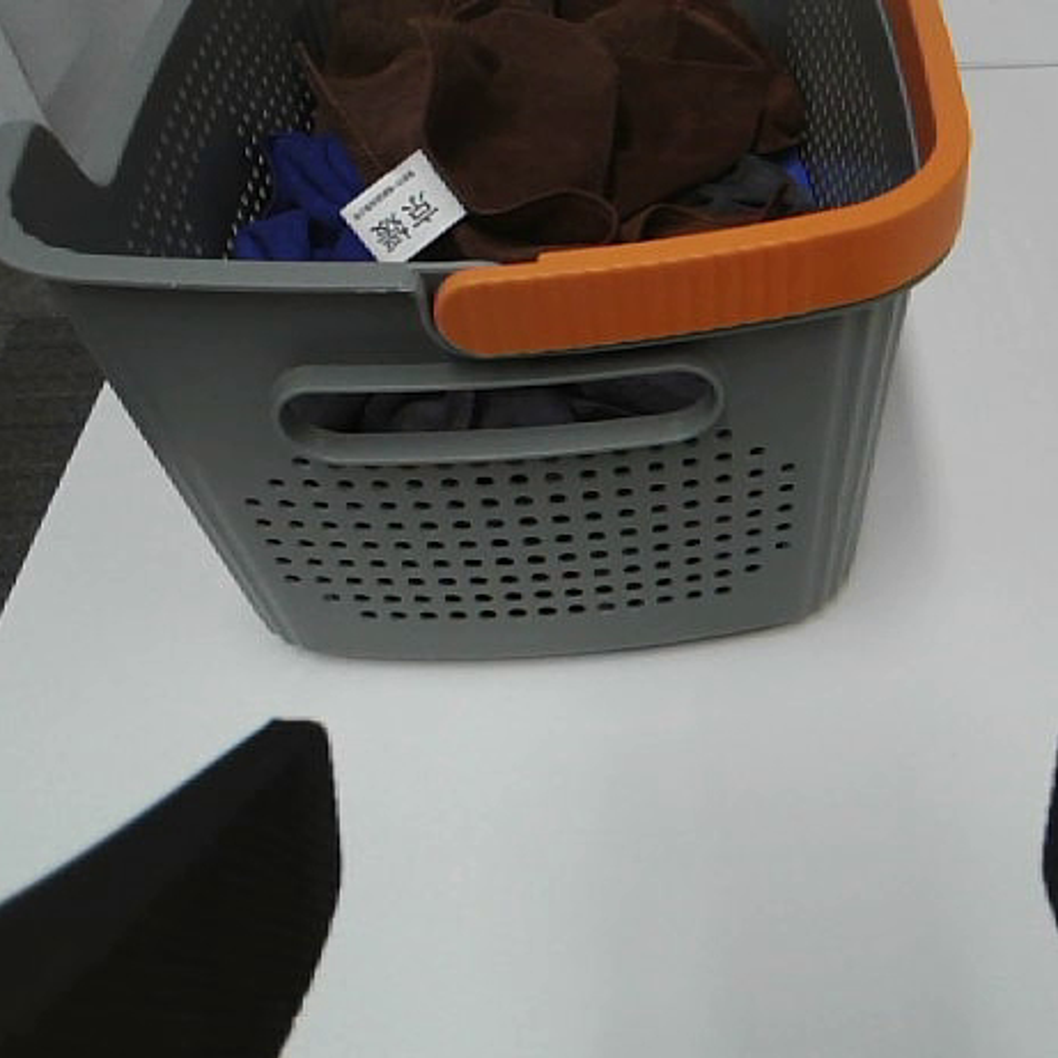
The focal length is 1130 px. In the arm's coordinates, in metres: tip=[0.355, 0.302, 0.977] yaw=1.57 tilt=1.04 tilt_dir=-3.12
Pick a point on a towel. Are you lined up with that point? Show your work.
Towel: pixel (563, 104)
Spot straight below the gripper: below the image
Offset right in the image ≈ -0.053 m
Offset up in the image ≈ 0.361 m
Image right, in the arm's axes = (cos(yaw), sin(yaw)) = (cos(1.57), sin(1.57)) = (0.001, 1.000)
Image up, in the arm's axes = (-sin(yaw), cos(yaw)) = (-1.000, 0.001)
Move = offset right · image right + offset up · image up = -0.053 · (0.001, 1.000) + 0.361 · (-1.000, 0.001) = (-0.361, -0.053) m
Target = tip + move = (0.355, 0.302) + (-0.361, -0.053) = (-0.006, 0.249) m
Length of the move = √((-0.361)² + (-0.053)²) = 0.365 m
Lined up (within 0.02 m)? 0.365 ≥ 0.02, so no
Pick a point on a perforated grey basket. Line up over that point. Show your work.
Perforated grey basket: pixel (538, 540)
Spot straight below the gripper: below the image
Offset right in the image ≈ -0.051 m
Offset up in the image ≈ 0.164 m
Image right, in the arm's axes = (cos(yaw), sin(yaw)) = (cos(1.57), sin(1.57)) = (0.001, 1.000)
Image up, in the arm's axes = (-sin(yaw), cos(yaw)) = (-1.000, 0.001)
Move = offset right · image right + offset up · image up = -0.051 · (0.001, 1.000) + 0.164 · (-1.000, 0.001) = (-0.164, -0.051) m
Target = tip + move = (0.355, 0.302) + (-0.164, -0.051) = (0.191, 0.251) m
Length of the move = √((-0.164)² + (-0.051)²) = 0.172 m
Already lined up (within 0.02 m)? 0.172 ≥ 0.02, so no
